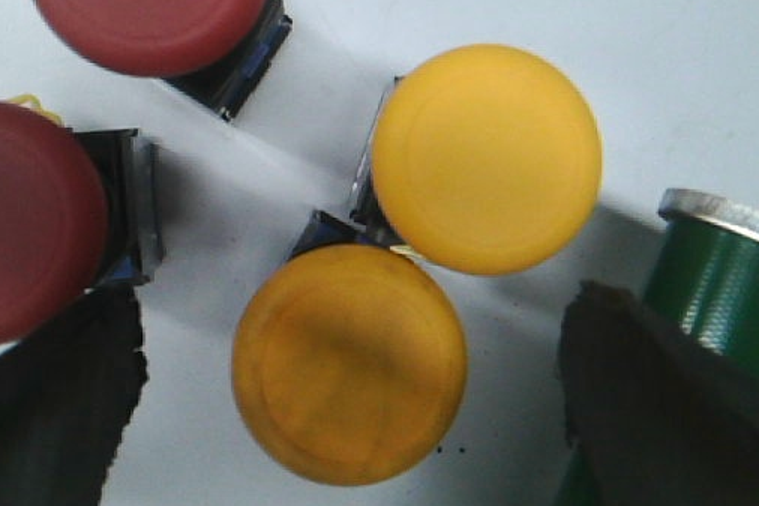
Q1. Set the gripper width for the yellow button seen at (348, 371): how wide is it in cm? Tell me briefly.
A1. Around 3.7 centimeters across.

